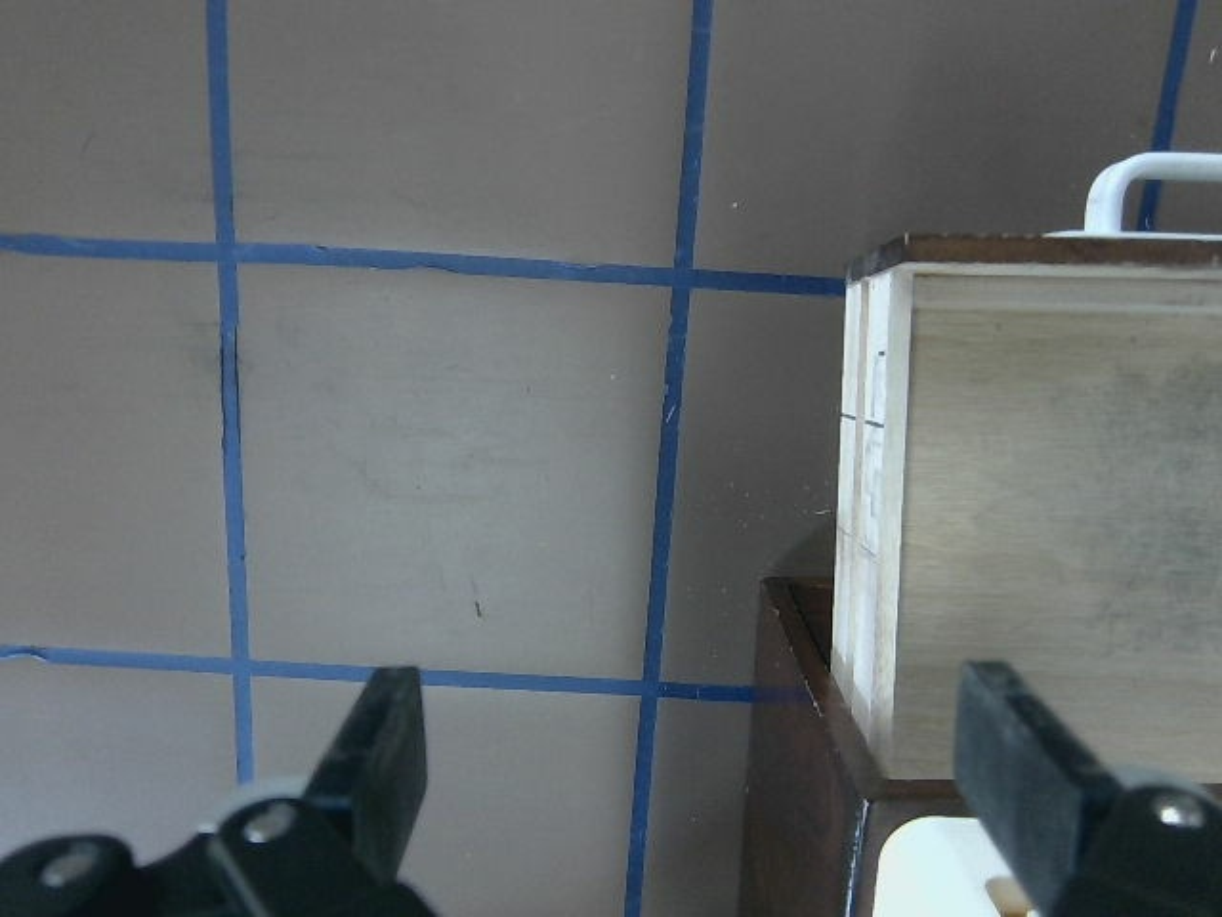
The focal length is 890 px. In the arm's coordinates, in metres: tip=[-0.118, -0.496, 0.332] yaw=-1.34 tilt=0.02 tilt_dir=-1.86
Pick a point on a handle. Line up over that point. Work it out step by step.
Handle: at (1177, 167)
Spot straight below the gripper: (648, 395)
Gap right in the image: about 0.193 m
Gap up in the image: about 0.103 m
Image right, in the arm's axes = (cos(yaw), sin(yaw)) = (cos(-1.34), sin(-1.34)) = (0.229, -0.973)
Image up, in the arm's axes = (-sin(yaw), cos(yaw)) = (0.973, 0.229)
Move = gap right * image right + gap up * image up = 0.193 * (0.229, -0.973) + 0.103 * (0.973, 0.229) = (0.144, -0.164) m
Target = tip + move = (-0.118, -0.496) + (0.144, -0.164) = (0.026, -0.660) m
Distance to move = sqrt(0.144^2 + (-0.164)^2) = 0.218 m
Lined up before moving (within 0.02 m)? 0.218 >= 0.02, so no
